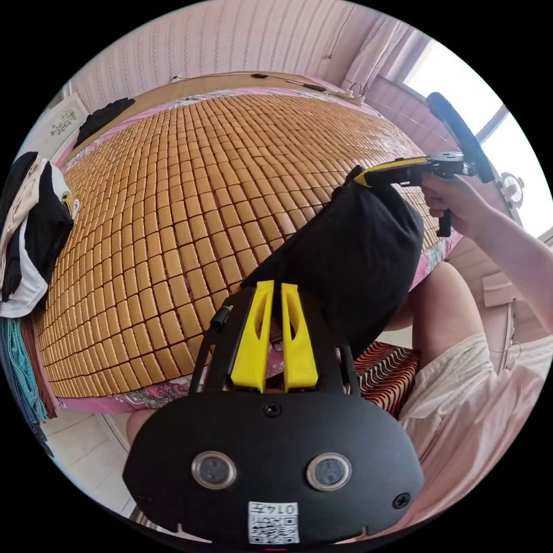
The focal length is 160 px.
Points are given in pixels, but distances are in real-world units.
From the spot at (287, 188), how far is the spot at (318, 351)? Round it. Use a full sentence.
Answer:
A straight line from the spot at (287, 188) to the spot at (318, 351) would be 26 cm long.
Which is nearest the camera out of the spot at (149, 247) and the spot at (234, 176)? Use a full sentence.
Answer:
In this photo, of the spot at (149, 247) and the spot at (234, 176), the one closer to the camera is the spot at (149, 247).
Using depth, how far is the spot at (273, 366) from the spot at (184, 375)? Round it. Use a full sentence.
Answer:
The direct distance between the spot at (273, 366) and the spot at (184, 375) works out to 11 cm.
Assess if the spot at (318, 351) is at a larger distance from the camera than the spot at (287, 188). True or false?
Answer:
false
What distance is the spot at (144, 278) from the camera at? Round it. Use a full sentence.
Answer:
The distance between the lens and the spot at (144, 278) is 17 cm.
I want to know how far the spot at (184, 375) is from the camera. Round it. Use a full sentence.
Answer:
The z-distance from the camera to the spot at (184, 375) is 15 cm.
